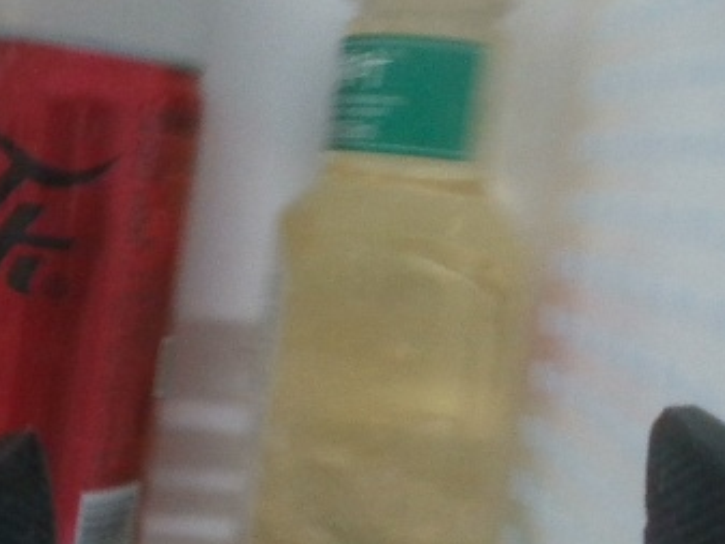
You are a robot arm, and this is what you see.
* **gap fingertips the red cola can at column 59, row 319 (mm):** 131
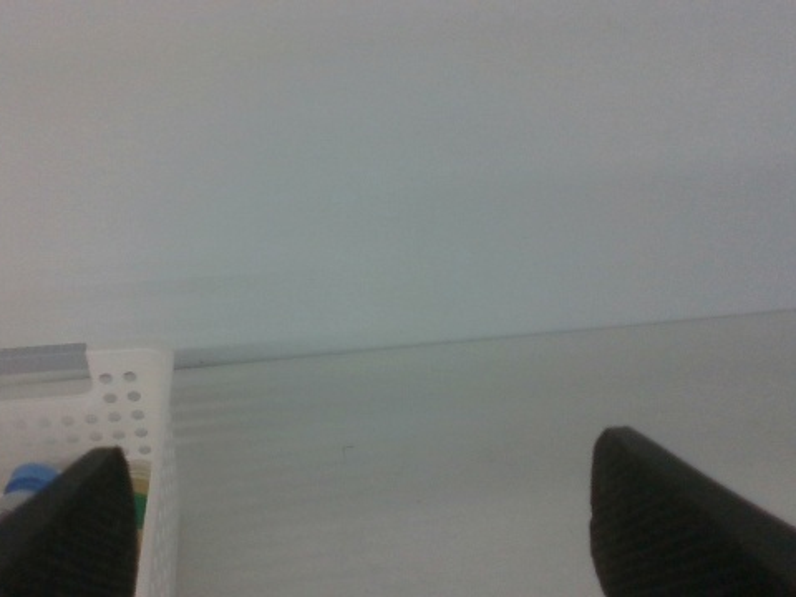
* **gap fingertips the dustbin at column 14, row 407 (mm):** 434
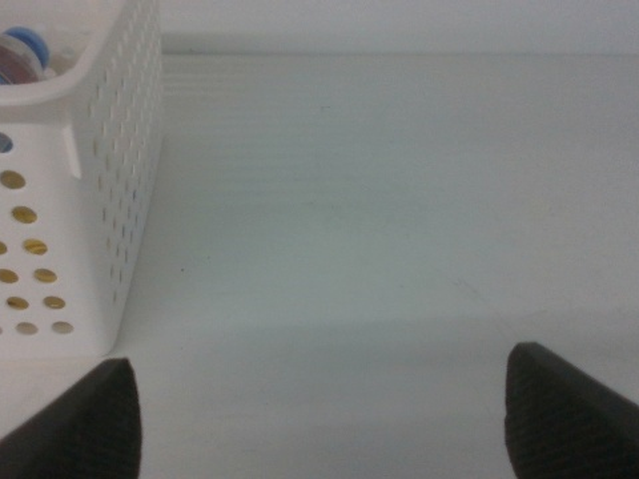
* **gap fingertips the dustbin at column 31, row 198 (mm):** 159
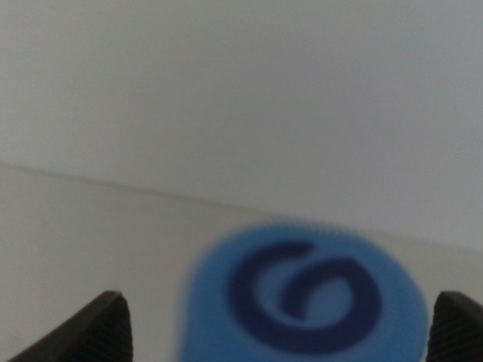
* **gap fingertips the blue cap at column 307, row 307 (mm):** 167
